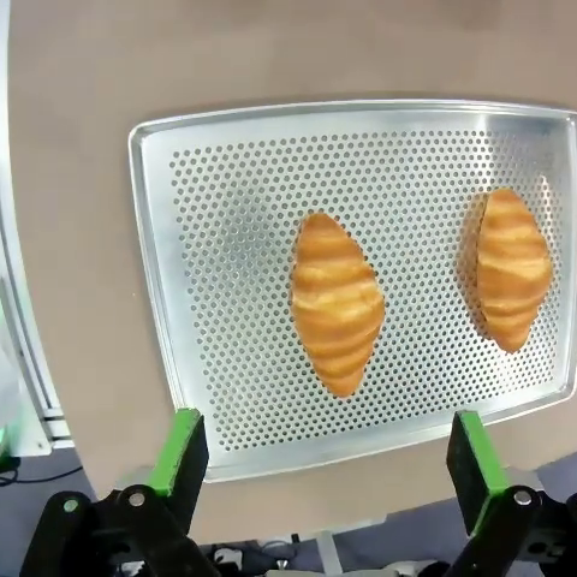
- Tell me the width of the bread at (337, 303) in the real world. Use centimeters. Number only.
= 6.8
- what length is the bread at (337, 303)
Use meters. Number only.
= 0.139
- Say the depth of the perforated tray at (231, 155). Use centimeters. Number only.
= 31.0
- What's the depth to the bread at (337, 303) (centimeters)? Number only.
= 30.6
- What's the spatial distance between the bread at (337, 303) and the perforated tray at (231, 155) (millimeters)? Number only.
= 136
